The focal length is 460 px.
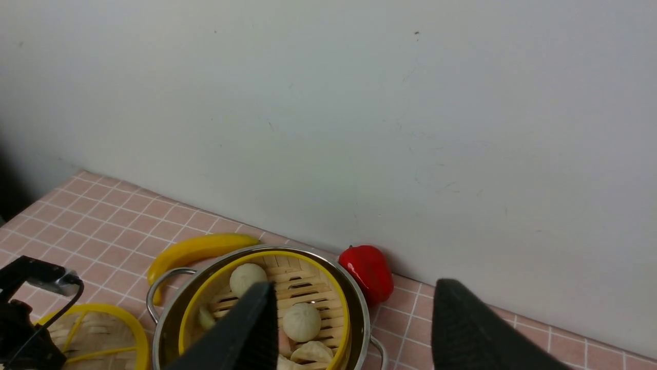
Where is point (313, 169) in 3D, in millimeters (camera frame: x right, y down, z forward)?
(-36, -35, 678)

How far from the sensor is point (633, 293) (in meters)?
0.586

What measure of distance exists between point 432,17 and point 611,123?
0.673ft

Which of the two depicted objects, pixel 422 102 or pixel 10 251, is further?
pixel 10 251

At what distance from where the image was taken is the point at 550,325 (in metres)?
0.681

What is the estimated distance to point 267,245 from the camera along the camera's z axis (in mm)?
713

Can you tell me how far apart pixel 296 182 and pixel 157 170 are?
305 mm

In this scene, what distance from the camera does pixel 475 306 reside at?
0.099 meters

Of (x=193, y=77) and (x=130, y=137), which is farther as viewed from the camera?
(x=130, y=137)

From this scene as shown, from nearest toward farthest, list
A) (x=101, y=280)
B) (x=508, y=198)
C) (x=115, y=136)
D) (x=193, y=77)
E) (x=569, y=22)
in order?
1. (x=569, y=22)
2. (x=508, y=198)
3. (x=193, y=77)
4. (x=101, y=280)
5. (x=115, y=136)

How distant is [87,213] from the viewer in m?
0.876

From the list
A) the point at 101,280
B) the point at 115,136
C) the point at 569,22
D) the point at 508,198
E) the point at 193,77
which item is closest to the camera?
the point at 569,22

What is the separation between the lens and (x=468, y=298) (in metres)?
0.103

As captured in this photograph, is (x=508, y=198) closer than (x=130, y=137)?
Yes

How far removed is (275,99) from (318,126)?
68mm

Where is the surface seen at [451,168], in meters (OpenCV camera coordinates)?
(0.141, -0.031, 0.577)

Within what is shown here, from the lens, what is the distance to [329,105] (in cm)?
58.9

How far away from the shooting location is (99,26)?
26.39 inches

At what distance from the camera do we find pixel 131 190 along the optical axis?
920 mm

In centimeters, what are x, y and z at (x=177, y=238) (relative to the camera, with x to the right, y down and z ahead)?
(-28.3, 7.9, 82.4)

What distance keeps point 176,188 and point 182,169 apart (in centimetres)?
6.3

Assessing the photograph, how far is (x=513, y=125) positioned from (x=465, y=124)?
0.051 metres
